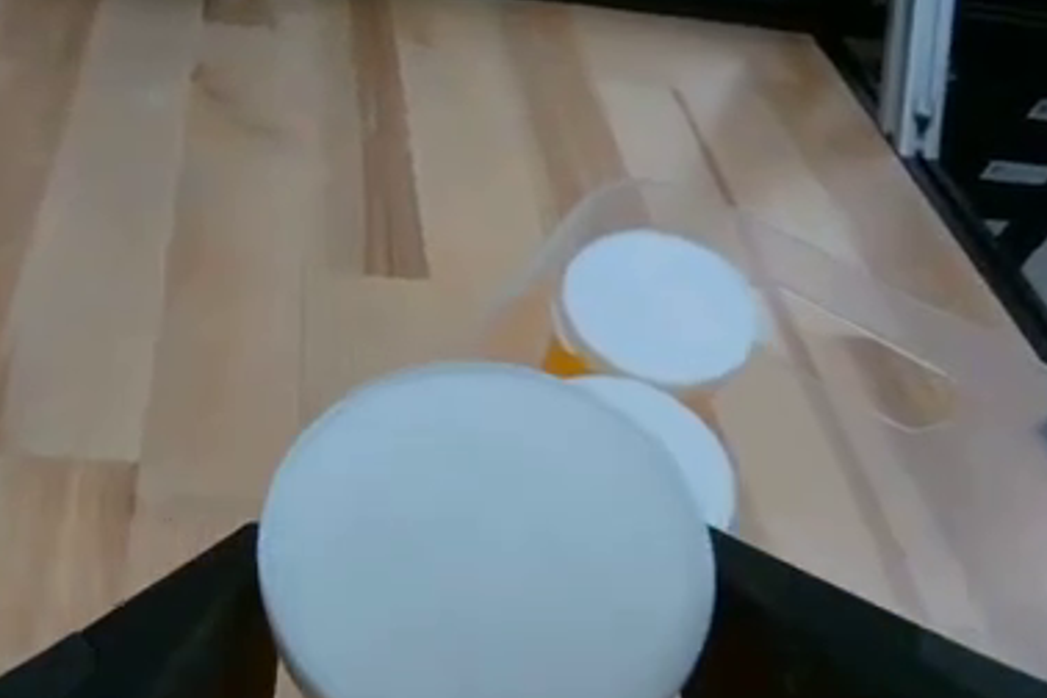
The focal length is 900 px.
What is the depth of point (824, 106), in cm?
43.5
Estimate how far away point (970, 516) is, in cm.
27.7
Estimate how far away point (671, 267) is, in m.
0.209
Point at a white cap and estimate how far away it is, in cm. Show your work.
Pixel: (486, 544)
Endpoints: (261, 567), (710, 567)
Apparent size = 710 - 261 = 449 px
True size: about 4.3 cm
Distance = focal length * true size / apparent size = 900 * 4.3 / 449 = 8.6 cm
